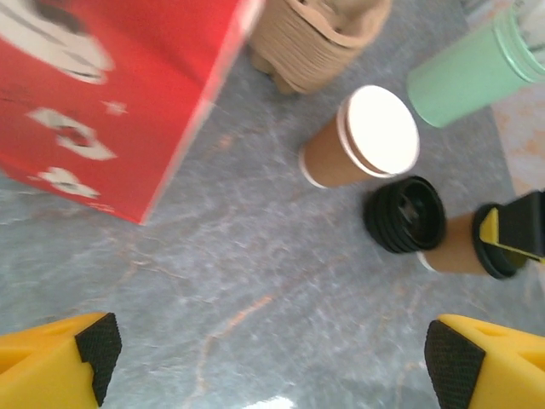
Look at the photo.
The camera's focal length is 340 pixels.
To push the lid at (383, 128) aside, should the gripper travel along the left or right part of the frame?
Right

To reach the cup from the image centre, should the gripper move away from or towards the image's left edge?
Away from

Starting at the middle of the photo, does the path to the lid head towards or away from the right border?
Towards

Would you disagree or agree with calling it a mistake to say the cup is left of the gripper from the camera's view?
Agree

